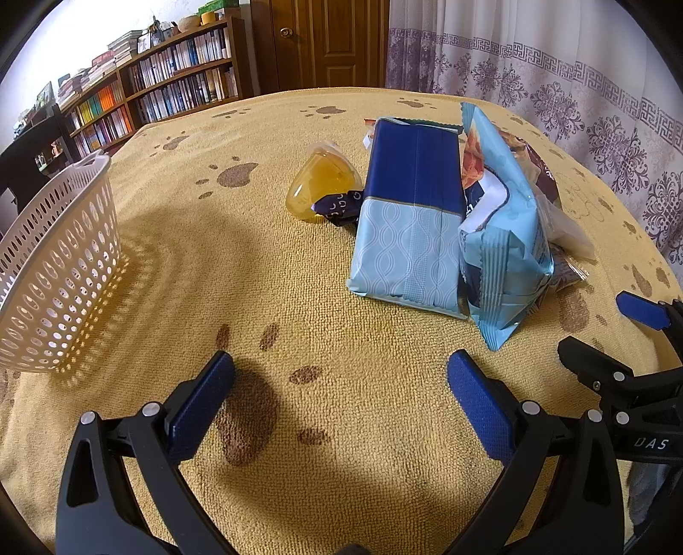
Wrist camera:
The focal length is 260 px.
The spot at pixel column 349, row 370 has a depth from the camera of 11.1 centimeters.
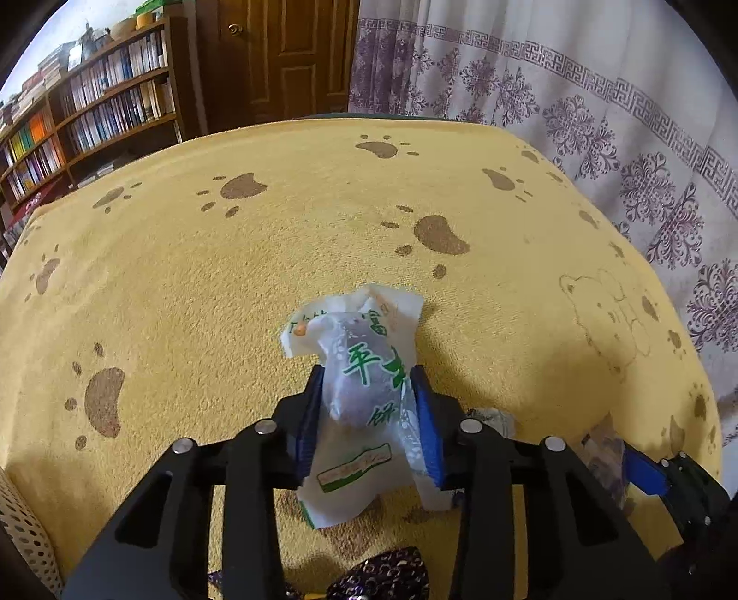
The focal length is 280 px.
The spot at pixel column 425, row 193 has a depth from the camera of 22.7 centimeters.
